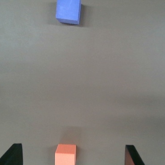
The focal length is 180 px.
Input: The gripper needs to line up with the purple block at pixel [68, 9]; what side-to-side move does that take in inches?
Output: 1.4 inches to the left
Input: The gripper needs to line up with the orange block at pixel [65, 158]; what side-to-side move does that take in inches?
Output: 2.0 inches to the left
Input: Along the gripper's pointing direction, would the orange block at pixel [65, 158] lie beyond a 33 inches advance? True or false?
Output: False
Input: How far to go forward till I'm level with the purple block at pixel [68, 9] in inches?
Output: ~13.0 inches
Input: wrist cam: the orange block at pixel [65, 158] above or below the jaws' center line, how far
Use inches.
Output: 8.3 inches down
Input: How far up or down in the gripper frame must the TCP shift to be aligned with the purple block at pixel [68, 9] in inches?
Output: 8.8 inches up
